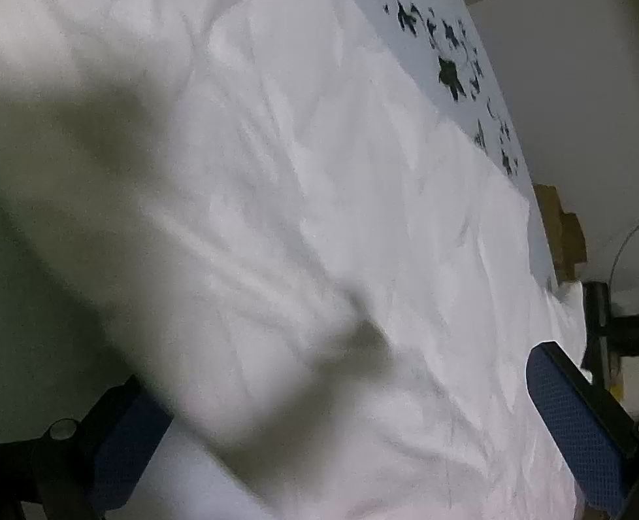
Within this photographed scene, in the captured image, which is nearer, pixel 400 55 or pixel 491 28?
pixel 400 55

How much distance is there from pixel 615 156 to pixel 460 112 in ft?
5.12

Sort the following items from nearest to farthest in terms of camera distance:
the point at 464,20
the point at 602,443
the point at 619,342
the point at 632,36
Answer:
the point at 602,443
the point at 464,20
the point at 632,36
the point at 619,342

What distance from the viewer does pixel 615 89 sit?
1.25 metres

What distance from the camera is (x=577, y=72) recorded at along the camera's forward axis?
1.31 m

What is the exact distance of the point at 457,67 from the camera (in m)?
0.39

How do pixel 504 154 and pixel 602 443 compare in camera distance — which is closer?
pixel 602 443

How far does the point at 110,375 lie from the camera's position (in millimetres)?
124

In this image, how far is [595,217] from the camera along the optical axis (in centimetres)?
156.4

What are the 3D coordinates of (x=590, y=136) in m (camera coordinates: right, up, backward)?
(1.173, 0.522, -1.411)

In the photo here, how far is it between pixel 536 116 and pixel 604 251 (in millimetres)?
748

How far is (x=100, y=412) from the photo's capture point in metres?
0.08

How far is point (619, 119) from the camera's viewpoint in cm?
129.7

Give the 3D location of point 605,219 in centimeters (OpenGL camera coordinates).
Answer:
(132.8, 16.6, -153.9)

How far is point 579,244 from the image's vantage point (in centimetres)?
148.9

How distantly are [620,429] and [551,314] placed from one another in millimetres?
415

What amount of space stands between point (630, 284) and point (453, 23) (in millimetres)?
1872

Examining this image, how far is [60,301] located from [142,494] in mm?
72

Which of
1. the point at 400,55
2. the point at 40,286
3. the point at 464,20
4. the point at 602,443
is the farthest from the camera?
the point at 464,20

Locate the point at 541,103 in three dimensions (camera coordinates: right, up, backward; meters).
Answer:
(0.960, 0.673, -1.467)

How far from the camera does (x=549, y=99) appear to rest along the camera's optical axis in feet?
4.72

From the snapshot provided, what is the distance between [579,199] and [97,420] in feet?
6.47

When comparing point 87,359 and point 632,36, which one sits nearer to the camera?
point 87,359
